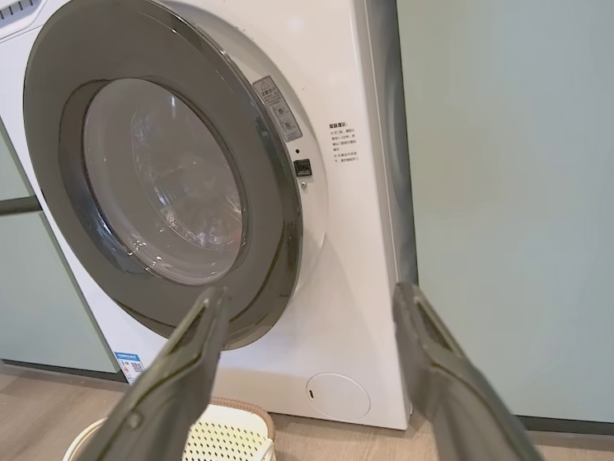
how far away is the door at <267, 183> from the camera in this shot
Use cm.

48.0 centimeters

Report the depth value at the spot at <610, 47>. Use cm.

37.4 centimeters

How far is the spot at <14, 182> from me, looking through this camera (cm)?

71.8 centimeters

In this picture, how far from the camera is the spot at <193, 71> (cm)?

45.5 centimeters

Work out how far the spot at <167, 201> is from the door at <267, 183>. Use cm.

24.4 centimeters

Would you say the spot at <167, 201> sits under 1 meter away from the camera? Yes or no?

Yes

